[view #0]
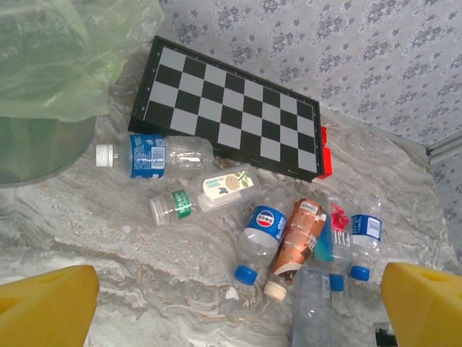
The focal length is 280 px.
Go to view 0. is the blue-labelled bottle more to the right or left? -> left
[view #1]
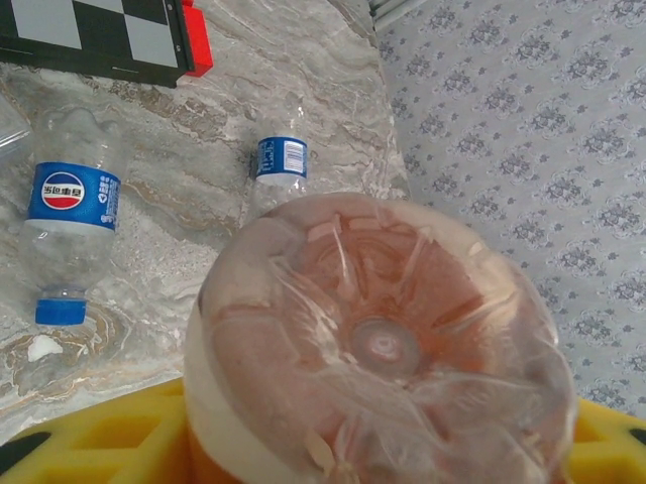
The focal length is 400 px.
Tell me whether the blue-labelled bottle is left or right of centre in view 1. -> left
